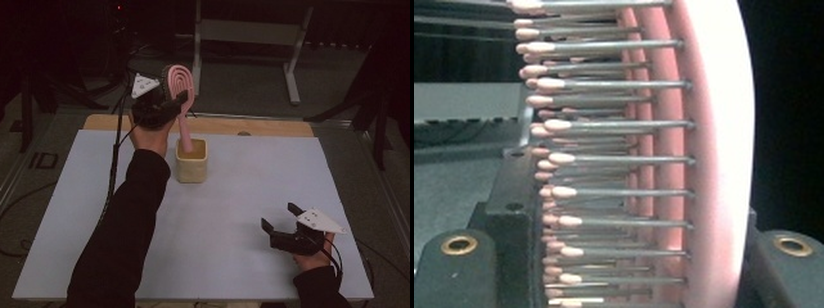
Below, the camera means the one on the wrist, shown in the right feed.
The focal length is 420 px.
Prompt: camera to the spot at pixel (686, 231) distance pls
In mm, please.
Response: 76mm

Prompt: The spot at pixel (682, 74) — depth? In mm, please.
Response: 73mm

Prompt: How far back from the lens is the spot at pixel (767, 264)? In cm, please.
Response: 7.4cm

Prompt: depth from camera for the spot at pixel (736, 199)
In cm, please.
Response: 7.3cm

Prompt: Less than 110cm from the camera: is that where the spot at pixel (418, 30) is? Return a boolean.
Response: false

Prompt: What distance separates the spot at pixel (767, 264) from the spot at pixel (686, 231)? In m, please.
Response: 0.014m

